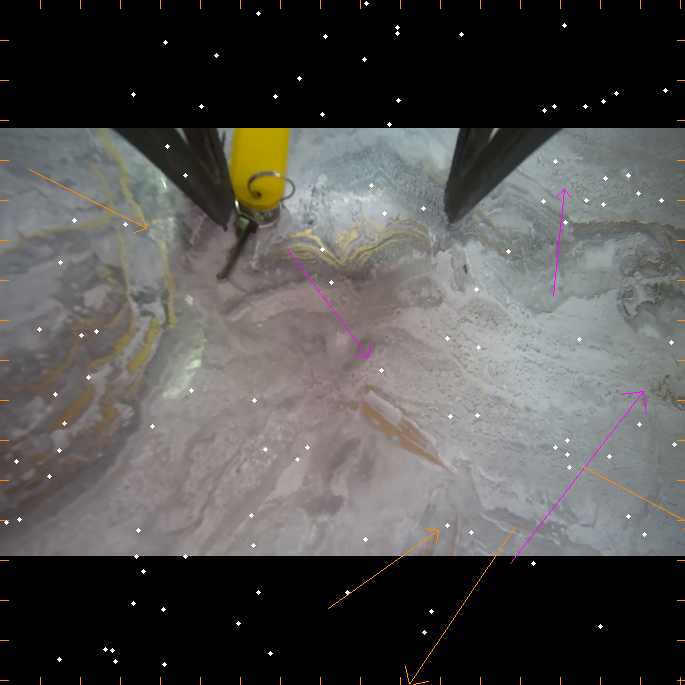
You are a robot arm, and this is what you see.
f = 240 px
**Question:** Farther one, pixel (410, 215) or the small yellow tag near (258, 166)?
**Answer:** Pixel (410, 215)

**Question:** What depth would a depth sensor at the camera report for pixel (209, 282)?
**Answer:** 3.6 inches

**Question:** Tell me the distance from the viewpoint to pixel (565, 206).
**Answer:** 6.3 inches

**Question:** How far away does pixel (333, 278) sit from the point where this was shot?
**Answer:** 4.2 inches

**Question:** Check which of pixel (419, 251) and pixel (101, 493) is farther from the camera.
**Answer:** Pixel (419, 251)

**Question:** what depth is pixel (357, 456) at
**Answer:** 4.0 inches

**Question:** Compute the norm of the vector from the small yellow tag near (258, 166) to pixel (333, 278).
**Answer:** 2.0 inches

